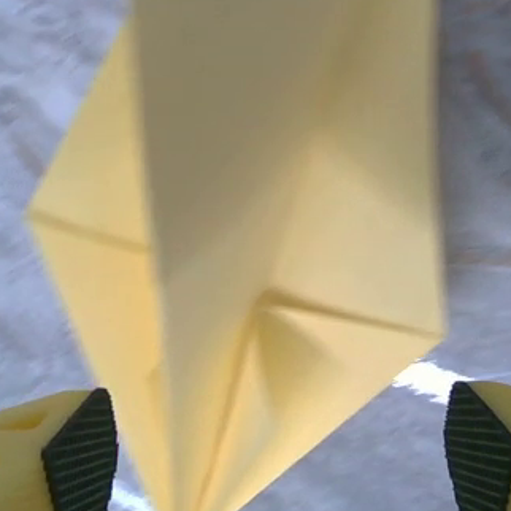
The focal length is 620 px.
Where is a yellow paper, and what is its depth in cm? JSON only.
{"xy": [234, 215], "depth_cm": 14.1}
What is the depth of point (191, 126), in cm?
11.6
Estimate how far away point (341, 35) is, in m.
0.148
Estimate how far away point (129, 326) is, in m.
0.163
